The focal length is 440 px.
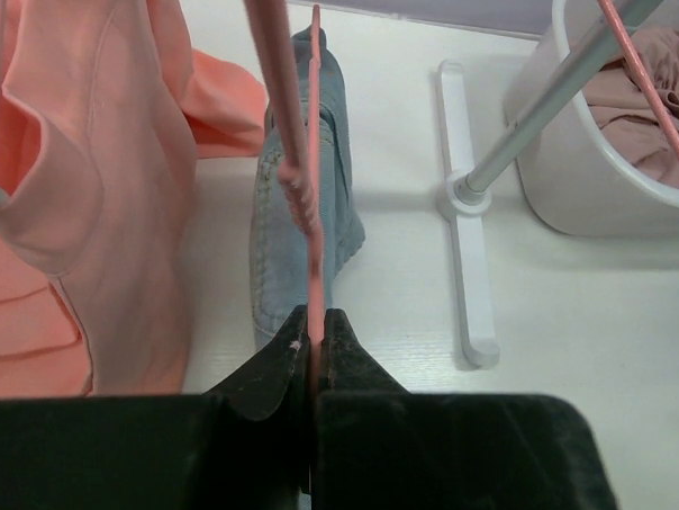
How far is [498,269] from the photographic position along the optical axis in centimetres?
48.2

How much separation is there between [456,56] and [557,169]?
0.761 ft

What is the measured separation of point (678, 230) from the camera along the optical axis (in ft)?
1.618

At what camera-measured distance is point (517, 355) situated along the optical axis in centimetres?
45.0

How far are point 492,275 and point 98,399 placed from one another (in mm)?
483

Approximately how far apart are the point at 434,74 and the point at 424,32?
0.234 ft

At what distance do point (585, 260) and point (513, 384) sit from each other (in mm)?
181

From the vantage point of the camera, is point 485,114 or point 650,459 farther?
point 485,114

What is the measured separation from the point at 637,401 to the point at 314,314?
0.482 metres

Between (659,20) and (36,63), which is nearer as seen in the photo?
(36,63)

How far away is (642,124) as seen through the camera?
1.498 ft

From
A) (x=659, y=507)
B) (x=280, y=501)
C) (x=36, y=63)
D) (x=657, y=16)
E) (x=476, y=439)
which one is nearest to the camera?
(x=476, y=439)

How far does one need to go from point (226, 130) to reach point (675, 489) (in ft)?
1.884

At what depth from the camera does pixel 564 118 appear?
41.8 centimetres

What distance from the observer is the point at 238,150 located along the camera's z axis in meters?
0.466

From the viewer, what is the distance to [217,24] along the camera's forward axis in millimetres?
526

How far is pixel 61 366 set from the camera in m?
0.364

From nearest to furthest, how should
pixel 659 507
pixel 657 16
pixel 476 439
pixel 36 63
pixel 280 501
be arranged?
pixel 476 439 → pixel 280 501 → pixel 36 63 → pixel 659 507 → pixel 657 16

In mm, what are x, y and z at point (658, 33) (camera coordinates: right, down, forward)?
(354, -246, 492)

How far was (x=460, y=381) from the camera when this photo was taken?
0.429m

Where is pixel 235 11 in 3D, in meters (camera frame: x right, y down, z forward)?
(-0.126, -0.295, 0.538)

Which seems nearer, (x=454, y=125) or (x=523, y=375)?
(x=523, y=375)

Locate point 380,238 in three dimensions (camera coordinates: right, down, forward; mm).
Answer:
(44, -18, 467)
